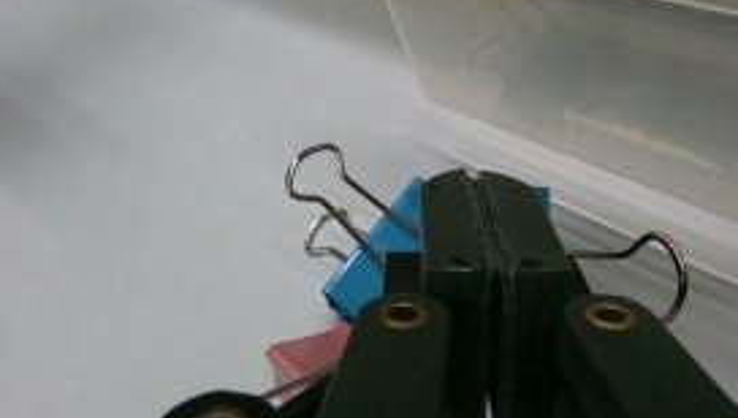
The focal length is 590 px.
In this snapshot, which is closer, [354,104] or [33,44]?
[354,104]

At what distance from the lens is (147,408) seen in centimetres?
17.7

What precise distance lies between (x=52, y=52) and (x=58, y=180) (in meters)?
0.113

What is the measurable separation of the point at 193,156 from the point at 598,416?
20.6cm

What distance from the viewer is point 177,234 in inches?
8.49

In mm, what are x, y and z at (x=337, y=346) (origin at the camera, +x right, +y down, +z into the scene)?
(-7, 34, 150)

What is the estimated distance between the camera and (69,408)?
0.614ft

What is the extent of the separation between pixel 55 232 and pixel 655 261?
0.216 metres

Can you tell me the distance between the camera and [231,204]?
215mm

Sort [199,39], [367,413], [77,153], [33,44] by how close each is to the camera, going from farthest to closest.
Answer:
[33,44] > [199,39] > [77,153] > [367,413]

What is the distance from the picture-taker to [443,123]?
203 mm

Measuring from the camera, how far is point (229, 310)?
0.616ft

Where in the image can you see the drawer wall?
[663,74]

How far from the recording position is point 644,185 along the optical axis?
16.1cm

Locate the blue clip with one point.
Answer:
[373,267]

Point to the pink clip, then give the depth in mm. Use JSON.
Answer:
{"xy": [302, 354], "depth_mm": 145}

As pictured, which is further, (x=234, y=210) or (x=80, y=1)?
(x=80, y=1)

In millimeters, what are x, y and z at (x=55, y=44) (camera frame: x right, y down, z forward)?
(-172, -91, 338)

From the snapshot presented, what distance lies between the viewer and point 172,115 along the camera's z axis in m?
0.261

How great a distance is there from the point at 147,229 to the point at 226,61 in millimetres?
90
